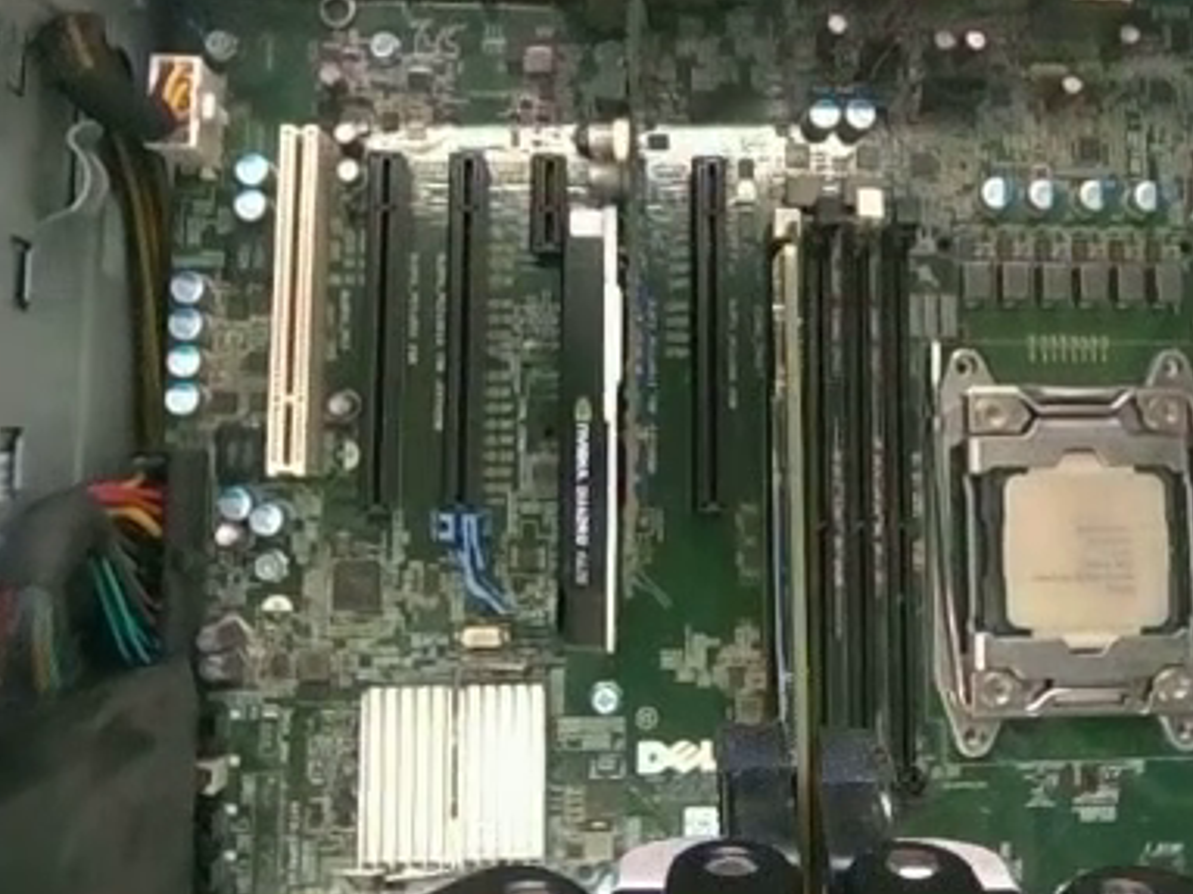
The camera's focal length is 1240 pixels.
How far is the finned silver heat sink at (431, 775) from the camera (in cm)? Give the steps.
Physical size ≈ 4.4 cm
Edge pixels: (359, 775), (546, 775)
Size in pixels = 546 − 359 = 187 px
Distance from the camera = focal length × physical size / size in pixels = 1240 × 4.4 / 187 = 29.2 cm
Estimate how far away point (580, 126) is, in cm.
32.2
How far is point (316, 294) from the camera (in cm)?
30.3
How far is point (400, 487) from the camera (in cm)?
30.8
